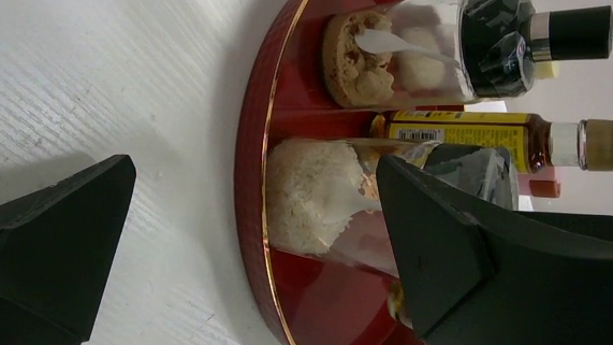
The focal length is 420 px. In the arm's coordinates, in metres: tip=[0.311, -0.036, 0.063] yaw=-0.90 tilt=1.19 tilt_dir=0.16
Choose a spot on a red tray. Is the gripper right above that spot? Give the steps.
Red tray: at (323, 310)
Where the gripper would land: (166, 161)
Gap right in the picture ≈ 0.118 m
Gap up in the picture ≈ -0.097 m
Picture right, in the arm's axes = (cos(yaw), sin(yaw)) = (cos(-0.90), sin(-0.90)) = (0.622, -0.783)
Picture up, in the arm's axes = (-sin(yaw), cos(yaw)) = (0.783, 0.622)
Move = gap right × picture right + gap up × picture up = 0.118 × (0.622, -0.783) + (-0.097) × (0.783, 0.622) = (-0.003, -0.153) m
New position = tip + move = (0.311, -0.036) + (-0.003, -0.153) = (0.308, -0.189) m
Length of the move = √((-0.003)² + (-0.153)²) = 0.153 m
Lined up (within 0.02 m)? 0.153 ≥ 0.02, so no
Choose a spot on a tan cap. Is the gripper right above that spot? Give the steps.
Tan cap: at (602, 132)
Where the gripper would land: (166, 161)
Gap right in the picture ≈ 0.174 m
Gap up in the picture ≈ 0.011 m
Picture right, in the arm's axes = (cos(yaw), sin(yaw)) = (cos(-0.90), sin(-0.90)) = (0.622, -0.783)
Picture up, in the arm's axes = (-sin(yaw), cos(yaw)) = (0.783, 0.622)
Move = gap right × picture right + gap up × picture up = 0.174 × (0.622, -0.783) + 0.011 × (0.783, 0.622) = (0.117, -0.129) m
New position = tip + move = (0.311, -0.036) + (0.117, -0.129) = (0.428, -0.165) m
Length of the move = √(0.117² + (-0.129)²) = 0.174 m
Lined up (within 0.02 m)? 0.174 ≥ 0.02, so no
